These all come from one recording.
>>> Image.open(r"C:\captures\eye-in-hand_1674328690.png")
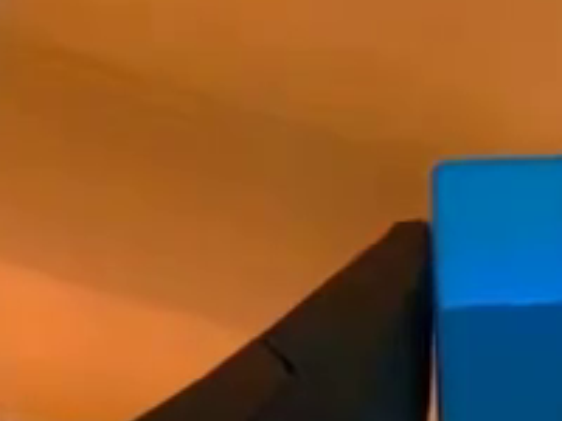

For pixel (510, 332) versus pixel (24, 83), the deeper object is pixel (24, 83).
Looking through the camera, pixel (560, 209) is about 10 centimeters away.
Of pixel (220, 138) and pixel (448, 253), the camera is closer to pixel (448, 253).
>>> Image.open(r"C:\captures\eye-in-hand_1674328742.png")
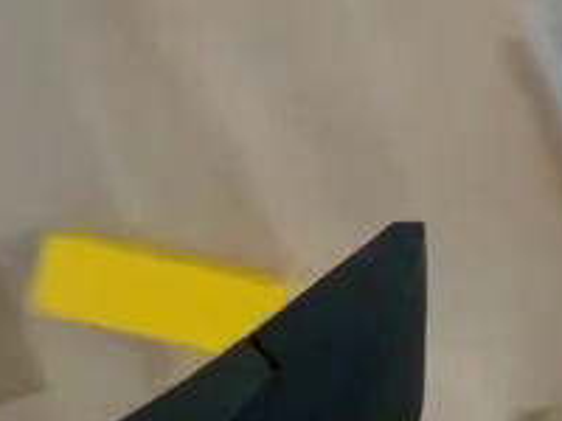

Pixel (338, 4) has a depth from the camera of 29 centimeters.
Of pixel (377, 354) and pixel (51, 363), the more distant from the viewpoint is pixel (51, 363).
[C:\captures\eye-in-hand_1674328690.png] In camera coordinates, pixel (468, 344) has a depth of 8 centimeters.
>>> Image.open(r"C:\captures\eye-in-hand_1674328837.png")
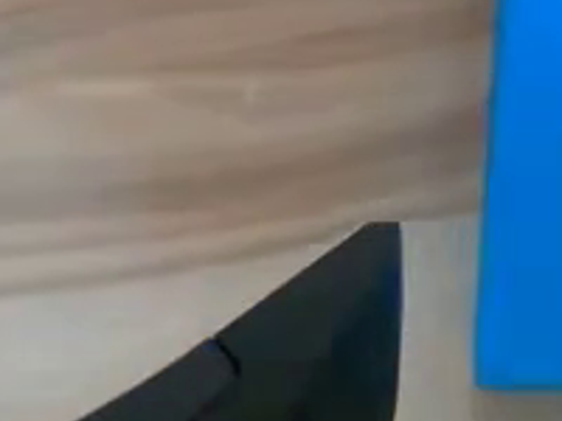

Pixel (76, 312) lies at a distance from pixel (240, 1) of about 6 centimeters.
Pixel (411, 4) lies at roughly 14 centimeters from the camera.
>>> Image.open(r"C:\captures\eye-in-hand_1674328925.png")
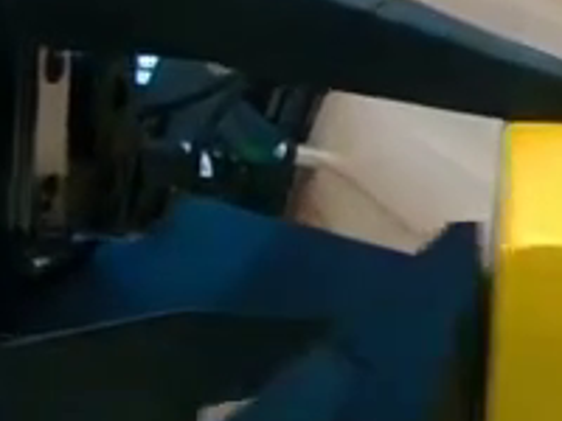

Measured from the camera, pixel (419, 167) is 47 centimeters away.
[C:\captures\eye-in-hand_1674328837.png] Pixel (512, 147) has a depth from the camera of 12 centimeters.
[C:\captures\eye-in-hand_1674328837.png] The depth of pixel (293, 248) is 15 centimeters.
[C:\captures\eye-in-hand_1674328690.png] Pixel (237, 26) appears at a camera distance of 13 centimeters.
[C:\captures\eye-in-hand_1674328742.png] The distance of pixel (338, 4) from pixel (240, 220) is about 8 centimeters.
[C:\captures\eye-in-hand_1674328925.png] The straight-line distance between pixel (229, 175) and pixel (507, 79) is 44 centimeters.
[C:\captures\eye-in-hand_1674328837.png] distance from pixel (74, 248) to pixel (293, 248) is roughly 3 centimeters
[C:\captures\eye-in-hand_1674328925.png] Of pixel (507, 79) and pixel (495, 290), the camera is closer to pixel (495, 290).
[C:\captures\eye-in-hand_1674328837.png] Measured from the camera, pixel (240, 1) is 14 centimeters away.
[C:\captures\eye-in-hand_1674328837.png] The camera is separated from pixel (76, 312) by 16 centimeters.
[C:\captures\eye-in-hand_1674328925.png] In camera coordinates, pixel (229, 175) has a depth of 56 centimeters.
